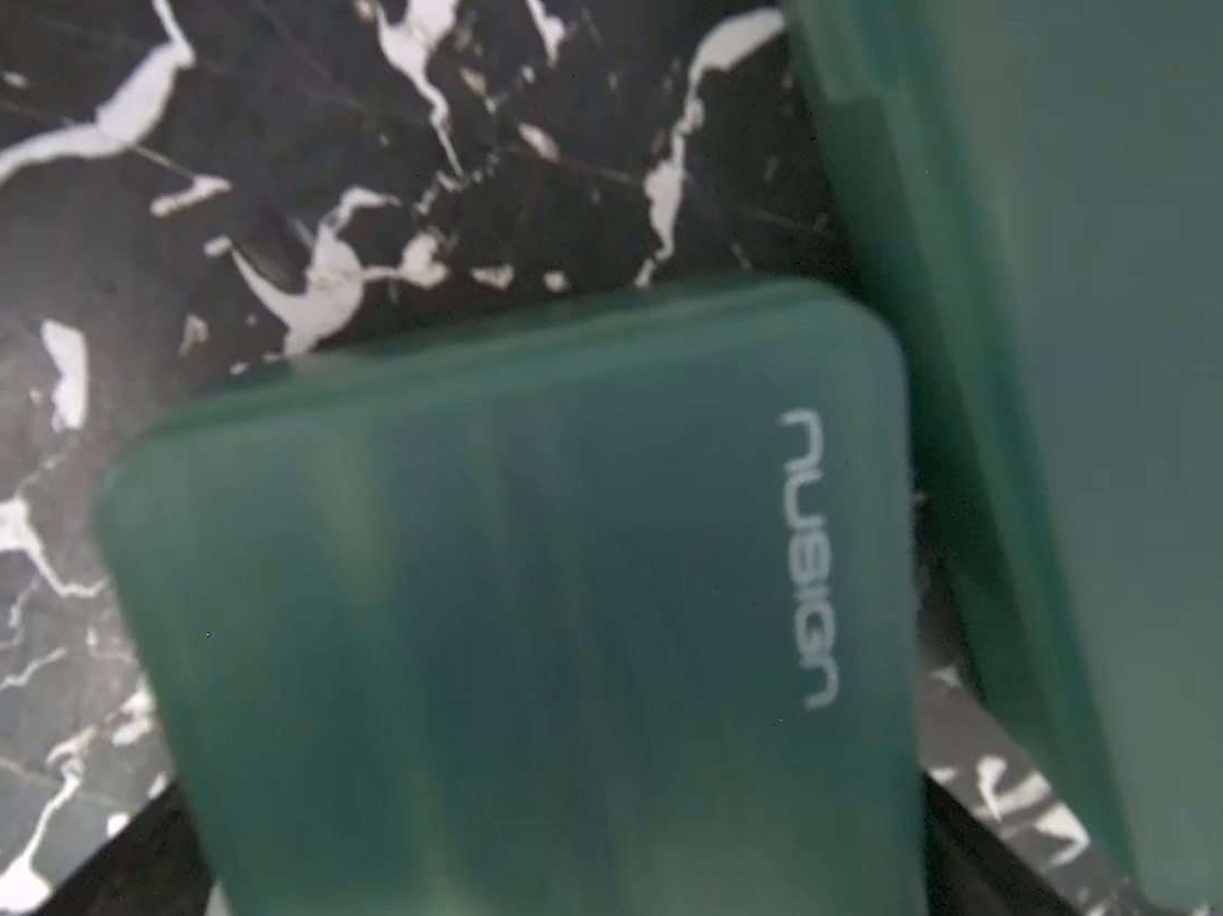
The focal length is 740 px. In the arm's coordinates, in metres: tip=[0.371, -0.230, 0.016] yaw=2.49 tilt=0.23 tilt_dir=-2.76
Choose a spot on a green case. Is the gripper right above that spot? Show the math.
Green case: at (1216, 13)
Going straight down, the gripper lands at: (552, 786)
Gap right in the picture ≈ 0.049 m
Gap up in the picture ≈ 0.085 m
Picture right, in the arm's axes = (cos(yaw), sin(yaw)) = (cos(2.49), sin(2.49)) = (-0.795, 0.606)
Picture up, in the arm's axes = (-sin(yaw), cos(yaw)) = (-0.606, -0.795)
Move = gap right × picture right + gap up × picture up = 0.049 × (-0.795, 0.606) + 0.085 × (-0.606, -0.795) = (-0.090, -0.038) m
Target = tip + move = (0.371, -0.230) + (-0.090, -0.038) = (0.281, -0.268) m
Distance to move = √((-0.090)² + (-0.038)²) = 0.098 m
Lined up (within 0.02 m)? 0.098 ≥ 0.02, so no
